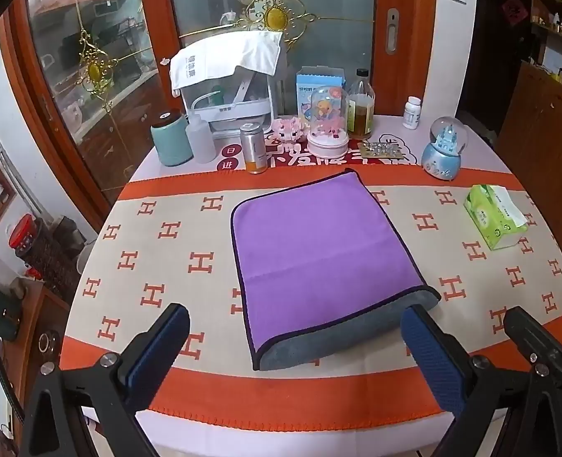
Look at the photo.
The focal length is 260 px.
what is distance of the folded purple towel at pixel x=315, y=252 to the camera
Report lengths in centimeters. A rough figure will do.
43
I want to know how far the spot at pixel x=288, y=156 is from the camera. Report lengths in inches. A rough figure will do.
25
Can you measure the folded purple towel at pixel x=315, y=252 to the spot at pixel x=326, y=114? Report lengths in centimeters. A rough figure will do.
41
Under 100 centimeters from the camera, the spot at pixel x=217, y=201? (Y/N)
Y
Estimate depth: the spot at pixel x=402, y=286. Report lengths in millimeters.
369
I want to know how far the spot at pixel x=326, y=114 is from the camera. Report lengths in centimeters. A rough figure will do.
64
